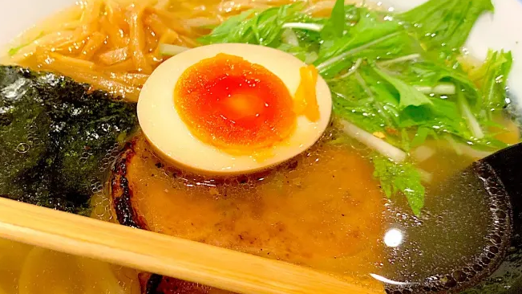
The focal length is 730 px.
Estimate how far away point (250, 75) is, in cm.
21.5
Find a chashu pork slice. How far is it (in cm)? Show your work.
Position in the image: (257, 225)
Edge pixels: (120, 222), (380, 222)
Size in pixels = 380 - 120 = 260 px
Actual size ~ 6.7 cm
Distance = focal length * actual size / size in pixels = 730 * 6.7 / 260 = 18.8 cm
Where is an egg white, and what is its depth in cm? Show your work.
Position in the image: (205, 153)
Edge pixels: (138, 116), (330, 108)
Size in pixels = sqrt((330 - 138)**2 + (116 - 108)**2) = 192 px
Actual size ~ 5.5 cm
Distance = focal length * actual size / size in pixels = 730 * 5.5 / 192 = 20.9 cm
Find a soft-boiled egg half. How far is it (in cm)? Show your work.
Position in the image: (232, 108)
Edge pixels: (138, 113), (330, 104)
Size in pixels = sqrt((330 - 138)**2 + (113 - 104)**2) = 192 px
Actual size ~ 5.5 cm
Distance = focal length * actual size / size in pixels = 730 * 5.5 / 192 = 20.9 cm
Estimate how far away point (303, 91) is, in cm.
21.4
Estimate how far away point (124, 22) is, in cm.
24.0
